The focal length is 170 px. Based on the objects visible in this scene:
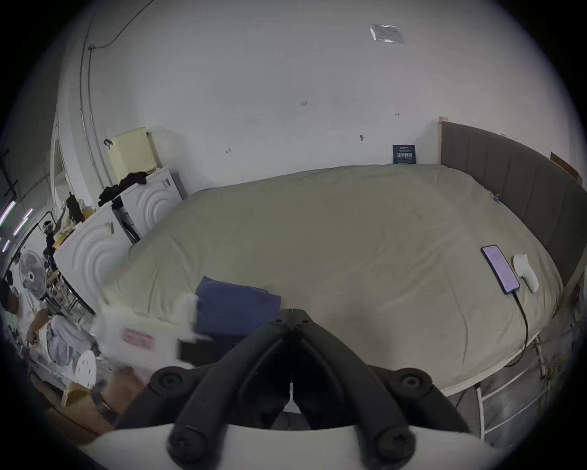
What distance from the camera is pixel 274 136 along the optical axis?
3.552 feet

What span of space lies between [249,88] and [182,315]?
132.7 cm

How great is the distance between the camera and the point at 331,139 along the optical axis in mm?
1039

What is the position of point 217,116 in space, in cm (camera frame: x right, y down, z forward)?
(-57.4, -89.7, 102.7)

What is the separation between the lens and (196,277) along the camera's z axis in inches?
18.39

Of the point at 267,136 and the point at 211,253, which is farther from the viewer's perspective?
the point at 267,136

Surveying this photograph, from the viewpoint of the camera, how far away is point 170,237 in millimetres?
737

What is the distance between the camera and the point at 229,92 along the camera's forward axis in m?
0.91

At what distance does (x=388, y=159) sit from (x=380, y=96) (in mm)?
447

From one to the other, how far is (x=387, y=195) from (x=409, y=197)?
92 mm

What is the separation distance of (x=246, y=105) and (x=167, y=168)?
0.88 metres

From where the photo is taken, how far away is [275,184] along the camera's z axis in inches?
40.18

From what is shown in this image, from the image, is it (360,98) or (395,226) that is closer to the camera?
(395,226)

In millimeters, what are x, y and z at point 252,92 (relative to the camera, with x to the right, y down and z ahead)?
(-281, -975, 905)

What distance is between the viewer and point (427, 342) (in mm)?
207

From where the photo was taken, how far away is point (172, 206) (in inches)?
50.10

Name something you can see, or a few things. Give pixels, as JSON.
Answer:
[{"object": "shirt", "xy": [237, 310]}, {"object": "grey headboard", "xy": [507, 179]}, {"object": "phone", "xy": [500, 269]}, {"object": "fan", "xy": [32, 279]}]

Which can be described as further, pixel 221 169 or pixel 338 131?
pixel 221 169
